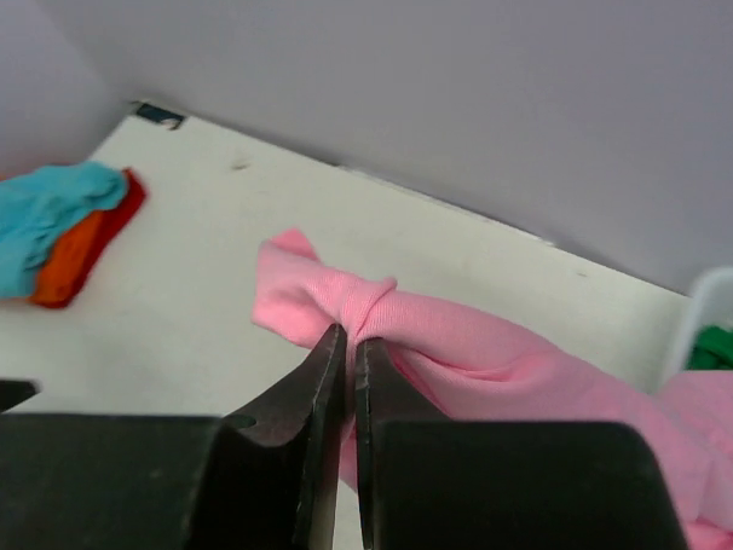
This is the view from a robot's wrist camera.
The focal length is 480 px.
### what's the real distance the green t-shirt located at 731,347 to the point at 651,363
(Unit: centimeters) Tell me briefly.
My estimate is 7.6 cm.

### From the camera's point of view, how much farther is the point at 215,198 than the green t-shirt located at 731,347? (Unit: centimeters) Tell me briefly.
Estimated 27.4 cm.

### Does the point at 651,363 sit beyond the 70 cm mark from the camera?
No

